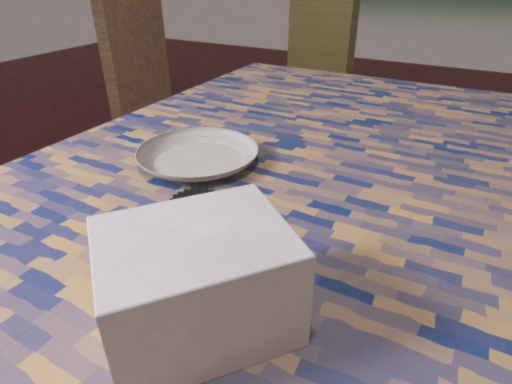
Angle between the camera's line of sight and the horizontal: 30°
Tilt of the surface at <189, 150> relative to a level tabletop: 0°
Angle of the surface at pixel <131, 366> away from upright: 0°
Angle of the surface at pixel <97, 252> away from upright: 90°
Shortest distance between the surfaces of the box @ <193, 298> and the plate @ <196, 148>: 13 centimeters
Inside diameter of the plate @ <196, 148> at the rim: 15 centimeters
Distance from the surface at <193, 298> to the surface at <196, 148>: 35 centimeters
